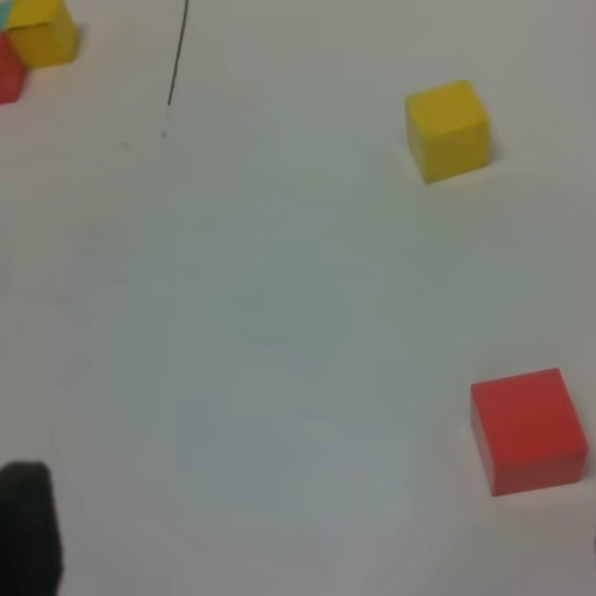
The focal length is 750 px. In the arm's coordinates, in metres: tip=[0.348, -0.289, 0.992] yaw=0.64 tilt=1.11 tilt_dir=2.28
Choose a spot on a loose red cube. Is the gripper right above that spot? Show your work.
Loose red cube: at (529, 428)
Spot straight below the gripper: below the image
Offset right in the image: about 0.075 m
Offset up in the image: about 0.102 m
Image right, in the arm's axes = (cos(yaw), sin(yaw)) = (cos(0.64), sin(0.64)) = (0.802, 0.597)
Image up, in the arm's axes = (-sin(yaw), cos(yaw)) = (-0.597, 0.802)
Move = offset right * image right + offset up * image up = 0.075 * (0.802, 0.597) + 0.102 * (-0.597, 0.802) = (-0.001, 0.127) m
New position = tip + move = (0.348, -0.289) + (-0.001, 0.127) = (0.347, -0.162) m
Distance to move = sqrt((-0.001)^2 + 0.127^2) = 0.127 m
Lined up (within 0.02 m)? 0.127 >= 0.02, so no
